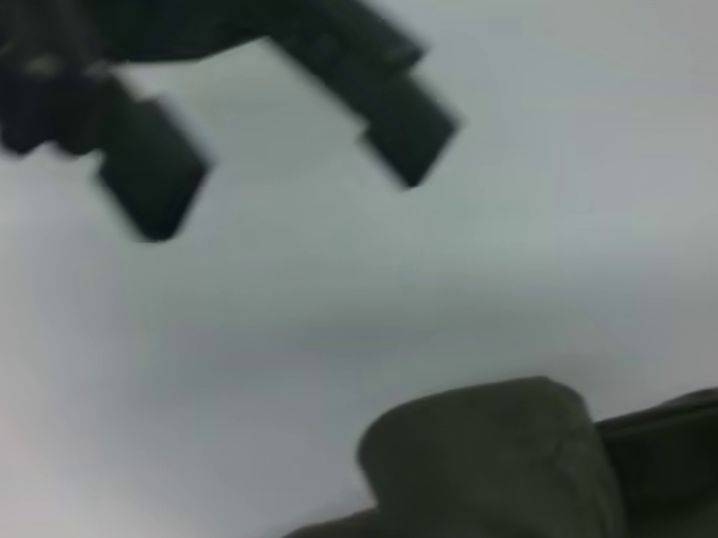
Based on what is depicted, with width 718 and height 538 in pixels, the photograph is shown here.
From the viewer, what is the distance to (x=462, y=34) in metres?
0.48

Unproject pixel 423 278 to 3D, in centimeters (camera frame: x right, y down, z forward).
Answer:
(2.2, 0.3, 36.8)

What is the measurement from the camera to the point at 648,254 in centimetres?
37.3

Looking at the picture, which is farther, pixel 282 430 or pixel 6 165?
pixel 6 165

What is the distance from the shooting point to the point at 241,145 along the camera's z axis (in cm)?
42.4

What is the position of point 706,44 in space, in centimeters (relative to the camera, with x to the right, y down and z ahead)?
(15.2, -9.8, 46.4)

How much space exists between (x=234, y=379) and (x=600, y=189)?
15.7cm

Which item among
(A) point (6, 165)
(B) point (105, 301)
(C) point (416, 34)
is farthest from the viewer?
(C) point (416, 34)

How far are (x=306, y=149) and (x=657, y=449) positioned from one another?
189 millimetres

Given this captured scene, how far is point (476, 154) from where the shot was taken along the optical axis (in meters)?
0.41

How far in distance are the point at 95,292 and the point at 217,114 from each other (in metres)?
0.11

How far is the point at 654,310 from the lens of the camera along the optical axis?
0.35 meters

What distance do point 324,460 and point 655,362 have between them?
10.9 cm

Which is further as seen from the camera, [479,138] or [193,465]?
[479,138]

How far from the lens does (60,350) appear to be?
1.146 feet

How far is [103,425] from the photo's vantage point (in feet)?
1.07

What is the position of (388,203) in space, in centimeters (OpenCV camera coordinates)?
(1.1, -2.5, 39.6)

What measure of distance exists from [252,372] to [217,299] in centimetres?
3.5

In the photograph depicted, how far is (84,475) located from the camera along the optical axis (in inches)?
12.37

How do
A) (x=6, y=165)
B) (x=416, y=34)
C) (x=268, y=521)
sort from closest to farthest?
(x=268, y=521)
(x=6, y=165)
(x=416, y=34)

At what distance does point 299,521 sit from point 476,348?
0.08 metres

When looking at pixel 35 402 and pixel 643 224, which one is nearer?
pixel 35 402

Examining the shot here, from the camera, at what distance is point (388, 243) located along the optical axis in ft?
1.25
